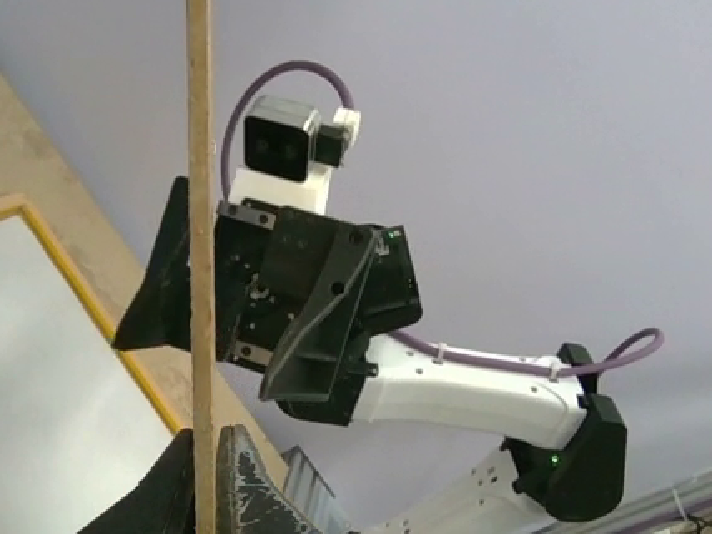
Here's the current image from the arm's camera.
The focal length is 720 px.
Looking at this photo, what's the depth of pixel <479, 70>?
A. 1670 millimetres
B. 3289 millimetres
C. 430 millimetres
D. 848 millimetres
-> D.
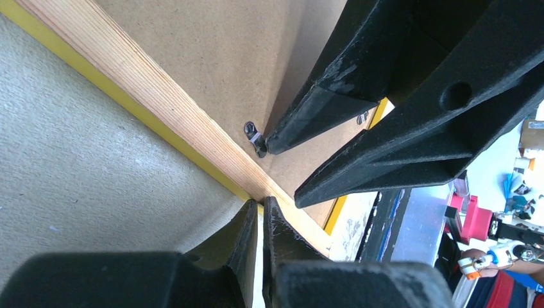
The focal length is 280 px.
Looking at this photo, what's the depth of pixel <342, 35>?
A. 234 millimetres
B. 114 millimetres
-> B.
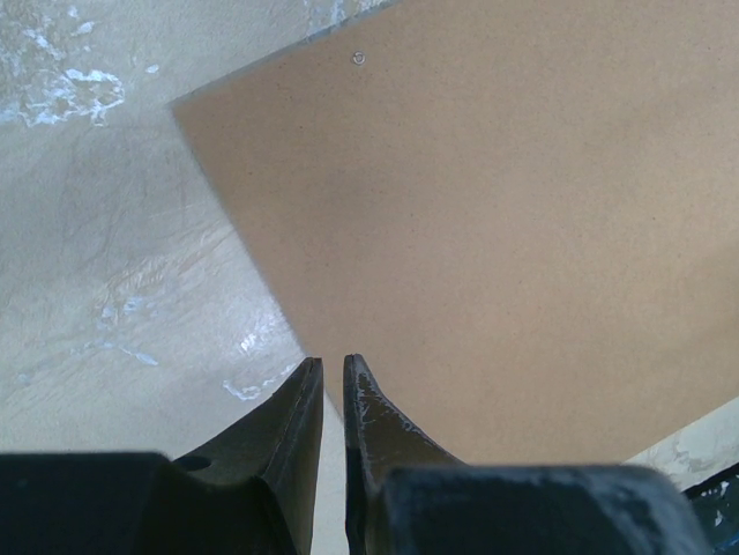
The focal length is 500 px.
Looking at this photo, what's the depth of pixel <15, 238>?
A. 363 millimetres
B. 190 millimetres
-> B.
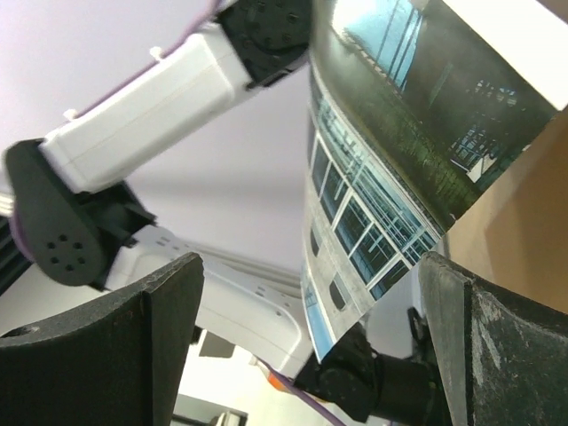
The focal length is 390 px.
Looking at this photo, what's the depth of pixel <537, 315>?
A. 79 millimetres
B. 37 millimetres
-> A.
